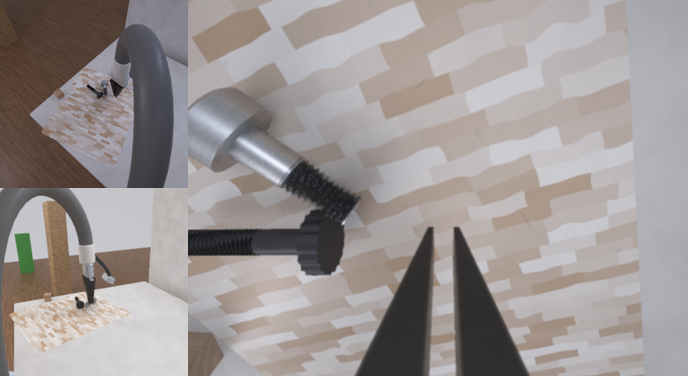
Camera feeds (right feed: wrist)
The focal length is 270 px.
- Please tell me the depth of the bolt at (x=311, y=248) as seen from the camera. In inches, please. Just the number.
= 5.5
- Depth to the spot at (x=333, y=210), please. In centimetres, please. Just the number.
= 14.1
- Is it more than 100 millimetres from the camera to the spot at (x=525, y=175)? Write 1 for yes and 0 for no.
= 1
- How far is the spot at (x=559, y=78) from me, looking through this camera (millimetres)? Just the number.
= 130
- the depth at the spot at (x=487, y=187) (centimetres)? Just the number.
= 16.1
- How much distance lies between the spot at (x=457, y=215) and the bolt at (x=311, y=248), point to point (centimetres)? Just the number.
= 8.5
